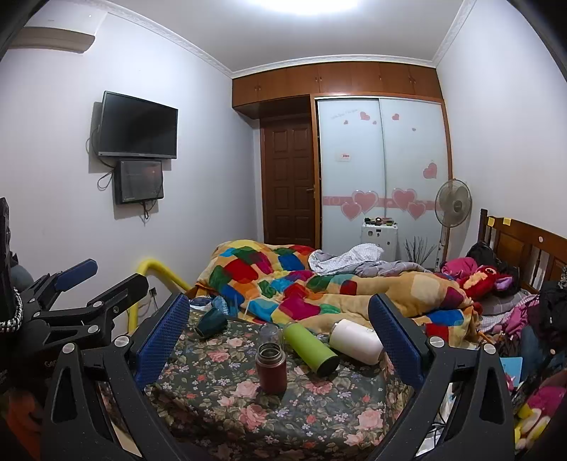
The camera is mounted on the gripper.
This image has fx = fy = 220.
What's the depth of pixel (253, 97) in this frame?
approx. 2.37 m
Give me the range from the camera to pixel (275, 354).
approx. 0.38 m
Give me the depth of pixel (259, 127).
approx. 3.10 m
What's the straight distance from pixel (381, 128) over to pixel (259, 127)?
approx. 1.86 m
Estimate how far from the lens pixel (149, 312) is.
approx. 1.45 m
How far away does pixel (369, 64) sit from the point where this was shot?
approx. 1.79 m
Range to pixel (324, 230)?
approx. 2.47 m
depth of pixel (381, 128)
approx. 1.99 m
